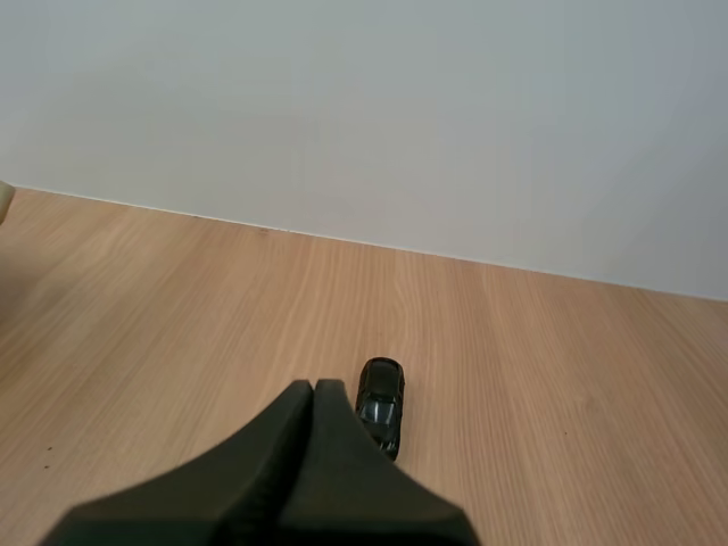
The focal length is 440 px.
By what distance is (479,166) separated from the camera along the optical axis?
383mm

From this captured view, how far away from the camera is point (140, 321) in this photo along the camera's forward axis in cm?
31.0

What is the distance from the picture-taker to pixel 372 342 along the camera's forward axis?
326mm

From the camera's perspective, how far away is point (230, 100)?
36.6 cm

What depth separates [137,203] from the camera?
43.6cm

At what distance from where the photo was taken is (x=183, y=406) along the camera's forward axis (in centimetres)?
25.8

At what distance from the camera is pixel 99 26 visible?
33.9 cm

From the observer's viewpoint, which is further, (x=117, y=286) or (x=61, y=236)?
(x=61, y=236)

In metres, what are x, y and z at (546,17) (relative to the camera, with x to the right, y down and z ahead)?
(0.129, -0.187, 0.313)

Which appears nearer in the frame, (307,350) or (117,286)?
(307,350)

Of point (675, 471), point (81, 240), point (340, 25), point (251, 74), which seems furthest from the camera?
point (81, 240)

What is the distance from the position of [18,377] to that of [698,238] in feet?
1.790

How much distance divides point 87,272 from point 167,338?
106 mm

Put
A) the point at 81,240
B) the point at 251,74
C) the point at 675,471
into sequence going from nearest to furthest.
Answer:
the point at 675,471 < the point at 251,74 < the point at 81,240

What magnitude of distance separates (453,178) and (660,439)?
0.250 m

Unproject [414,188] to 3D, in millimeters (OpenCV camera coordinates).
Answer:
(43, -81, 400)

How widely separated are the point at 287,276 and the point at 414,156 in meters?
0.152

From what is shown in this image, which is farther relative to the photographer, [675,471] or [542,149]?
[542,149]

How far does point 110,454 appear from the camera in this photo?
22.8 cm

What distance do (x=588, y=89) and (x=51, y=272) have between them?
44.1 centimetres

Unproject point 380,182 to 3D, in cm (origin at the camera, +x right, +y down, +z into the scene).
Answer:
(1.2, -8.6, 40.0)

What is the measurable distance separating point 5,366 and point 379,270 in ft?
0.911

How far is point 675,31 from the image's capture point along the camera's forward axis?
1.027 ft
